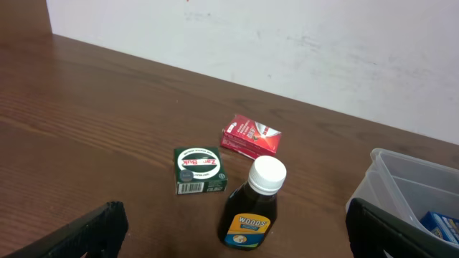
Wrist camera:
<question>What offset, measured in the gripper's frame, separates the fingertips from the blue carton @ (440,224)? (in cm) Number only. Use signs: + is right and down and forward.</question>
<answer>27.7, 17.5, 14.8</answer>
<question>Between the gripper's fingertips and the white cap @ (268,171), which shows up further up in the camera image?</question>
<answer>the white cap @ (268,171)</answer>
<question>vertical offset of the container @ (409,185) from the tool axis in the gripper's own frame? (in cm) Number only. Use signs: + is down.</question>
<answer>13.3</answer>
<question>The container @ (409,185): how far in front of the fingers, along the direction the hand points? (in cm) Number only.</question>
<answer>17.5</answer>
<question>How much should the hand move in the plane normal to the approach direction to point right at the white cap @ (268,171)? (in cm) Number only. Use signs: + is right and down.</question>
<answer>3.2, 4.5</answer>
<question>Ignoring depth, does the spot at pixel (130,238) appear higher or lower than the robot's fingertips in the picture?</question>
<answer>lower</answer>
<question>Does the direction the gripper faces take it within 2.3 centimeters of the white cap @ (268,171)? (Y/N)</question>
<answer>N</answer>
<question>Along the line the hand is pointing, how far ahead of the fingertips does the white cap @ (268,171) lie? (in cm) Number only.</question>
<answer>8.9</answer>
